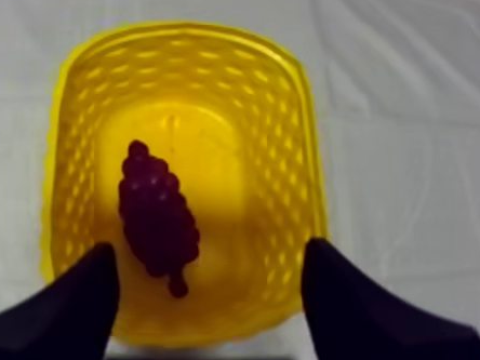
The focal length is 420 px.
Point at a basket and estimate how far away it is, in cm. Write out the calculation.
Pixel: (175, 35)
Edges: (42, 184), (322, 184)
Apparent size = 322 − 42 = 280 px
Real size ≈ 18.1 cm
Distance = focal length × real size / apparent size = 420 × 18.1 / 280 = 27.2 cm
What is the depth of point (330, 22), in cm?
44.7
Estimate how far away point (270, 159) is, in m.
0.337
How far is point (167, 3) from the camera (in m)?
0.415
